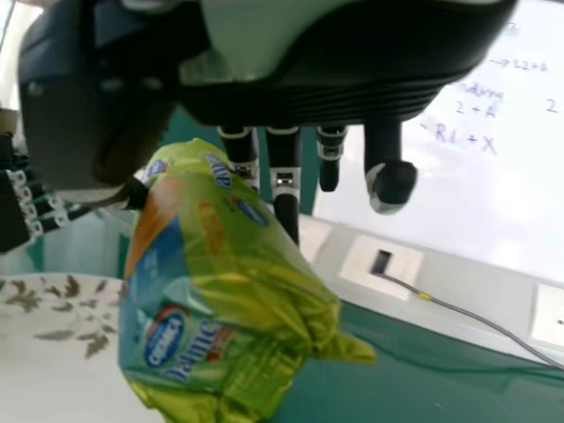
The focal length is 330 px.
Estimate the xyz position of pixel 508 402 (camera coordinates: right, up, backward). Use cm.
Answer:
(21.6, -20.9, -27.7)

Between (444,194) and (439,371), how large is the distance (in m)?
0.24

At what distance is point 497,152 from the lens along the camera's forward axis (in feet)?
1.34

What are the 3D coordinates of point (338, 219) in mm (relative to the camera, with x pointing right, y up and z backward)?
(49, -20, -502)

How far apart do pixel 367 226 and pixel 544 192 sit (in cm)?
26.4

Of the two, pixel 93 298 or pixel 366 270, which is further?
pixel 366 270

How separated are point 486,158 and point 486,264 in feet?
0.50

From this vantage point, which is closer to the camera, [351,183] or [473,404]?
[473,404]

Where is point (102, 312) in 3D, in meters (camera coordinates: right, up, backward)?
(-0.197, -0.102, -0.274)

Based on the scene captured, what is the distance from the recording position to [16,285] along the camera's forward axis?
24.2 centimetres

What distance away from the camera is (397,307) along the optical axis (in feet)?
1.32

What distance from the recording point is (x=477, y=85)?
0.41 meters

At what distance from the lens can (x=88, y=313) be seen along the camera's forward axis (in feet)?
0.87

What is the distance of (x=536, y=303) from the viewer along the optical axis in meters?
0.38

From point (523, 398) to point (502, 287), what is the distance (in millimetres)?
162

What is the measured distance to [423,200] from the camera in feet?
1.49

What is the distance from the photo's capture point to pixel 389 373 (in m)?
0.32

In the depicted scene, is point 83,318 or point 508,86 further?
point 508,86

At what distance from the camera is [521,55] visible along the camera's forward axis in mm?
374

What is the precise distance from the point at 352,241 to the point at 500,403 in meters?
0.29

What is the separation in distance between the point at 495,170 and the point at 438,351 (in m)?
0.25
